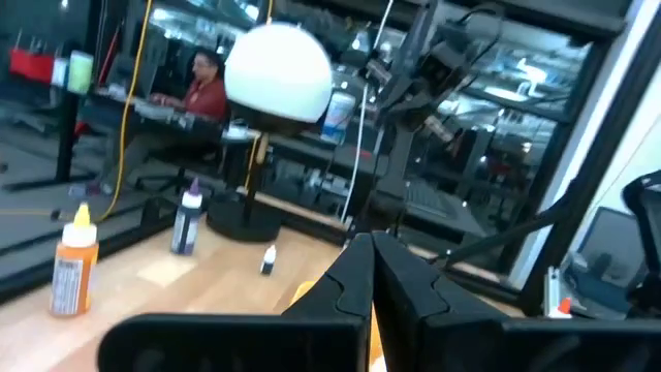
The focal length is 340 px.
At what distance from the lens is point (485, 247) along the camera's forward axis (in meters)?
0.744

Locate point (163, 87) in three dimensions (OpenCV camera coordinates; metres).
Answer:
(-1.576, -0.949, 3.079)

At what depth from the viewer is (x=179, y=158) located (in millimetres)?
2451

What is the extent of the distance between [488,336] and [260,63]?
0.579 m

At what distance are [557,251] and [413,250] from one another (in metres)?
0.308

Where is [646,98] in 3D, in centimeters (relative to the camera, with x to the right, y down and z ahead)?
(56.0, -16.3, 59.3)

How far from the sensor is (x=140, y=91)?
256.3 centimetres

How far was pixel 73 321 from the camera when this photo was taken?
34.1 cm

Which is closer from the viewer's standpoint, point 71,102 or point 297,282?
point 297,282

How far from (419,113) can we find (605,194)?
291.4cm

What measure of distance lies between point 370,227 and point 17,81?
103.64 inches

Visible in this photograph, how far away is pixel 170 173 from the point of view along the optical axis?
118.18 inches

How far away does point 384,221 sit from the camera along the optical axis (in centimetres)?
73.0

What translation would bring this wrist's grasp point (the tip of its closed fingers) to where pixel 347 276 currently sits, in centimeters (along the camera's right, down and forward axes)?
(-0.7, 0.0, -3.8)

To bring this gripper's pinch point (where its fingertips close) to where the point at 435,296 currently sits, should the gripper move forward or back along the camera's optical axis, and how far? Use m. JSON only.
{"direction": "back", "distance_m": 0.046}

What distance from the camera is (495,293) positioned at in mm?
739

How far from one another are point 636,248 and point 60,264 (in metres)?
3.424

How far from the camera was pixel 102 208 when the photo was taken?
228.9 cm

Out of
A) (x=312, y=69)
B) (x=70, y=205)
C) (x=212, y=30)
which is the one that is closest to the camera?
(x=312, y=69)

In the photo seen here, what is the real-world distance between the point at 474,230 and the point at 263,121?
0.788 metres

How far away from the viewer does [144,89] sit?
2581 mm

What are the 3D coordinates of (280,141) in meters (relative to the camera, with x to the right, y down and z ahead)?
(-0.180, -0.165, 1.135)

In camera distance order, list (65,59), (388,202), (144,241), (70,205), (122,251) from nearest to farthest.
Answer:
(122,251) → (144,241) → (388,202) → (65,59) → (70,205)

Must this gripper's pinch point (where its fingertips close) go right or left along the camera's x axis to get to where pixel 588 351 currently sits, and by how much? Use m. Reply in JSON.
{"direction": "right", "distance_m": 0.017}

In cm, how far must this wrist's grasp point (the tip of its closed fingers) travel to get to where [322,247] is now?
62.5

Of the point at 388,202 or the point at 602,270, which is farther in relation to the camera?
the point at 602,270

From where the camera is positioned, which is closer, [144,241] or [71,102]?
[144,241]
